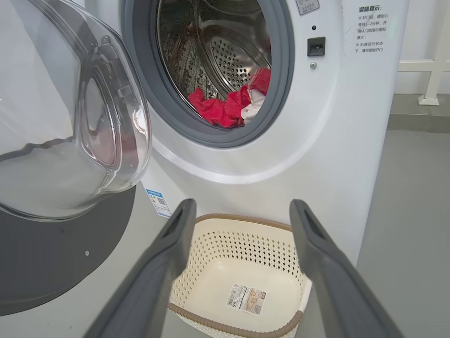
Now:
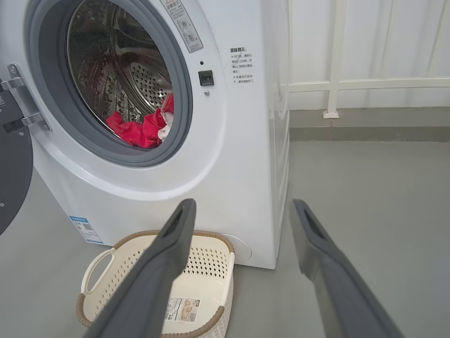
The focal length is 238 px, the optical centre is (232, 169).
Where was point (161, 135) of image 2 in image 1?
[244, 114]
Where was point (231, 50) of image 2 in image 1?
[360, 9]
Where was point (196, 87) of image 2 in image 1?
[301, 58]
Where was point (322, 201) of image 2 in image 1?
[414, 203]
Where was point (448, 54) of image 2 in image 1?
out of view
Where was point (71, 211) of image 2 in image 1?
[147, 185]
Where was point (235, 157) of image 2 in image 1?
[336, 145]
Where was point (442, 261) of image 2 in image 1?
out of view
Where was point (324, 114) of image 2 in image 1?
[421, 100]
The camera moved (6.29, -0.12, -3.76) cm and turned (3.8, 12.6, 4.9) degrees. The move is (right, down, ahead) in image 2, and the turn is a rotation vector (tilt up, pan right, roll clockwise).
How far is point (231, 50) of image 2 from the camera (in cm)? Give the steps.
Same point in image 1: (360, 9)
Lens distortion: too large to triangulate
Depth by eye ≈ 30.6 cm
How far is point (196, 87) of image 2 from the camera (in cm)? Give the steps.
Same point in image 1: (301, 58)
Lens distortion: small
Corrected for the turn = (301, 58) rotated by (-3.8, -12.6, -4.9) degrees = (237, 77)
Parallax in x = 237 - 196 = 41 px
Pixels from centre = 237 - 232 = 5 px
Depth = (focal length · move right - pixels from centre · move ahead) / parallax = (238 · 6.29 - 5 · (-3.76)) / 41 = (1497.02 - (-18.8)) / 41 = 1515.82 / 41 = 37.0 cm
